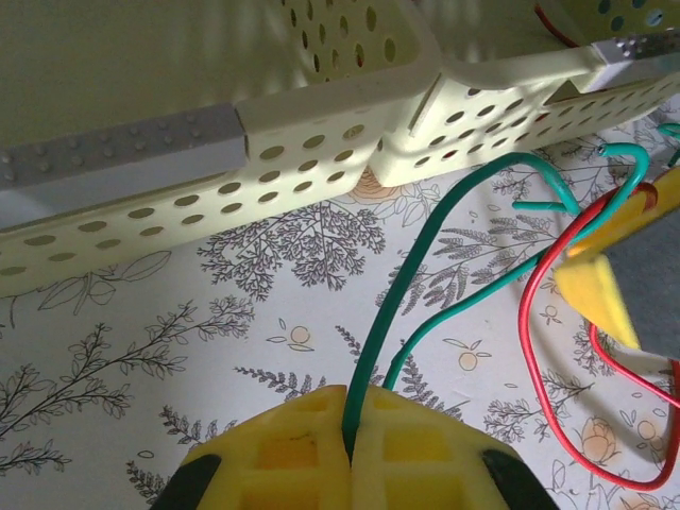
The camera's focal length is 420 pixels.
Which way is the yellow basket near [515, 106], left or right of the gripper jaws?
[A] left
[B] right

B

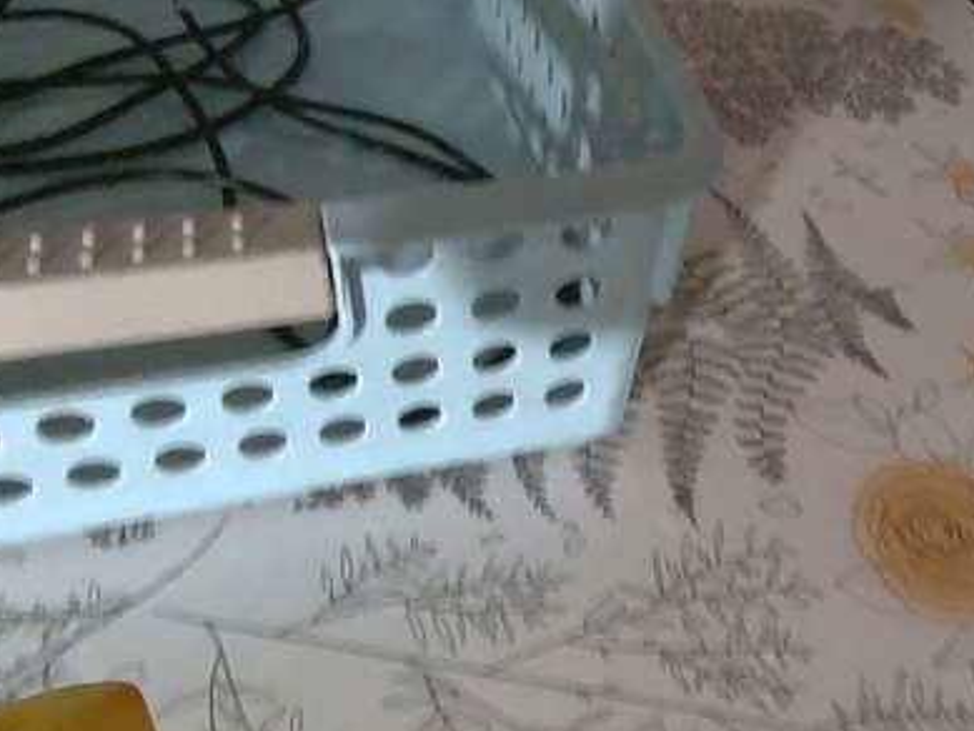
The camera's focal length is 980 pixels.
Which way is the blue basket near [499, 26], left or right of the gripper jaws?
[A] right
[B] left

B

